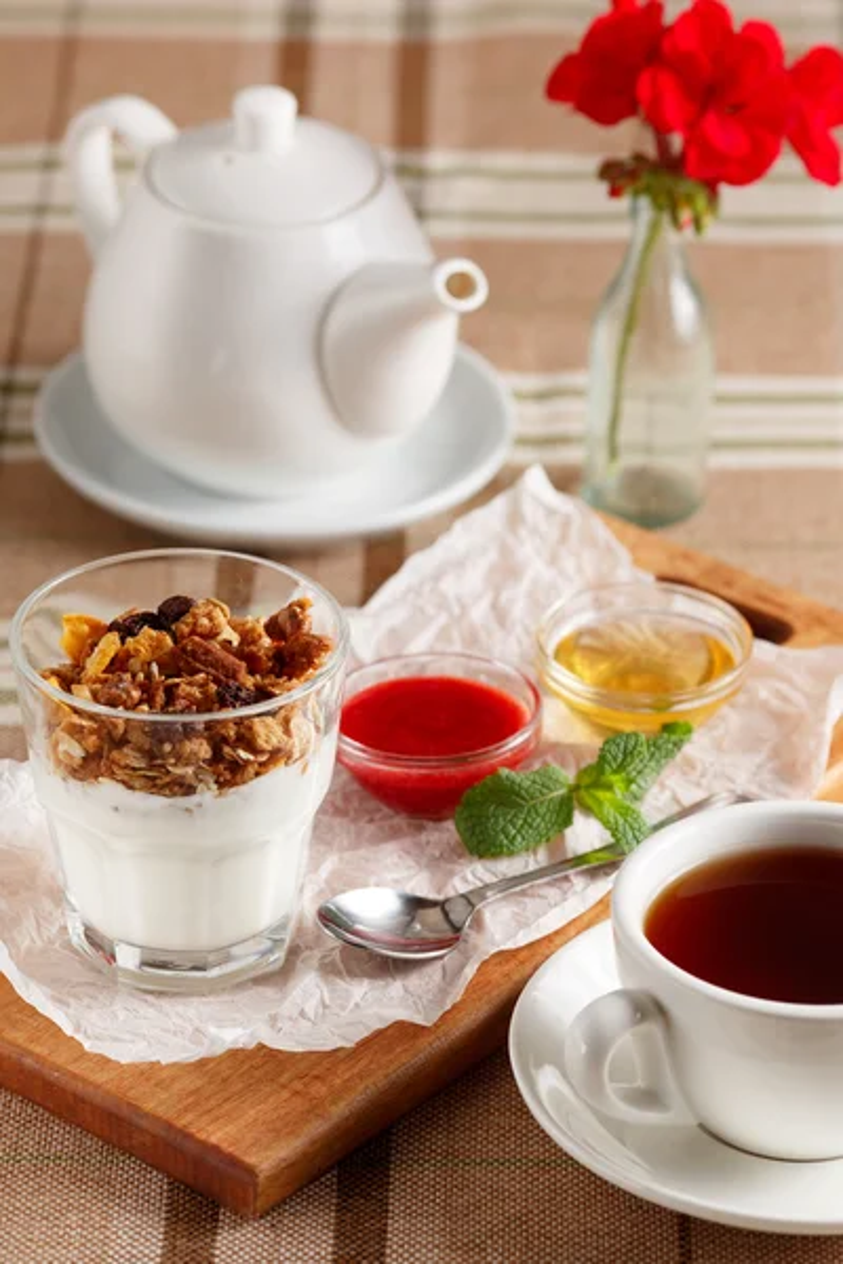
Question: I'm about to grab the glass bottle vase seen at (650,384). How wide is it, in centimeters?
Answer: 3.9

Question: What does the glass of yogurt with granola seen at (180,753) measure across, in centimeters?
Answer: 7.2

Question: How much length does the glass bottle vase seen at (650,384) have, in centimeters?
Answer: 10.0

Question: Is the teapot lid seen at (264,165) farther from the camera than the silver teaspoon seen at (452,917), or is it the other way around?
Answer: teapot lid

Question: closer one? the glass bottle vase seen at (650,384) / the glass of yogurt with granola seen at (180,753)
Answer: glass of yogurt with granola

